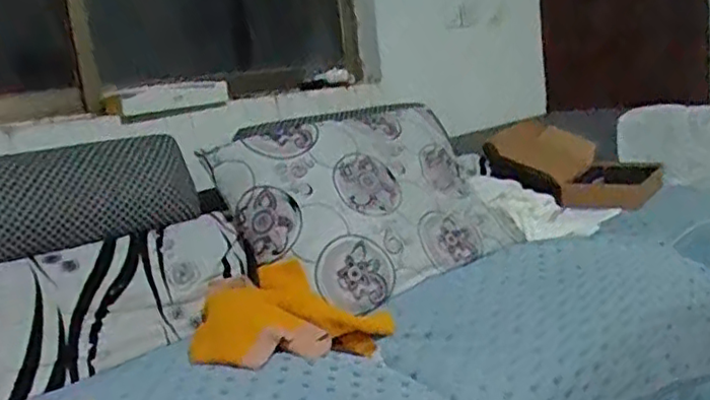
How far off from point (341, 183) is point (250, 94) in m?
0.458

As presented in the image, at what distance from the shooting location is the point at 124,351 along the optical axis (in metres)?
1.449

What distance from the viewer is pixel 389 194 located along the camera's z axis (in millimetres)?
1689

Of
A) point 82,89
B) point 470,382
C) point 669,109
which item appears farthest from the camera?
point 669,109

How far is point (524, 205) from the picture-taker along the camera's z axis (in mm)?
2055

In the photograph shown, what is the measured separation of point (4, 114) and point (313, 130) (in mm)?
716

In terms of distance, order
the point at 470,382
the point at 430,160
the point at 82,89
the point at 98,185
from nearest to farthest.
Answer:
the point at 470,382 < the point at 98,185 < the point at 82,89 < the point at 430,160

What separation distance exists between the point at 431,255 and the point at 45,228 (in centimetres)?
88.3

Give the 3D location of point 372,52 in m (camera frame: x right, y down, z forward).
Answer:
(0.068, -0.567, 2.564)

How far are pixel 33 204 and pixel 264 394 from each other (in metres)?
0.631

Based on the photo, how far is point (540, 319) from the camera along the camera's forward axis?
138.9 centimetres

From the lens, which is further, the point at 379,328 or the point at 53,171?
the point at 379,328

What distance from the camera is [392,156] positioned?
5.780ft

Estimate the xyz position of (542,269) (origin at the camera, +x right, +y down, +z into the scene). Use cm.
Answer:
(44.8, 16.6, 159.8)

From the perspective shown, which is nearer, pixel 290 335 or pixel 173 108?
pixel 290 335

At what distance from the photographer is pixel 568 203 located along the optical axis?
2.113m

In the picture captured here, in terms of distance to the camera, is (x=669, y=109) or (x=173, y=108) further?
(x=669, y=109)

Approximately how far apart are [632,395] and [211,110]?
50.39 inches

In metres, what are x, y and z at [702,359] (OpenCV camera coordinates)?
(0.814, 0.374, 1.564)

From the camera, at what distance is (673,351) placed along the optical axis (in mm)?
1499

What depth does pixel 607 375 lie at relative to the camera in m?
1.359

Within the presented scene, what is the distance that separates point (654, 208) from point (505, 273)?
74.0 centimetres

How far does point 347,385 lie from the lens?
1254 mm
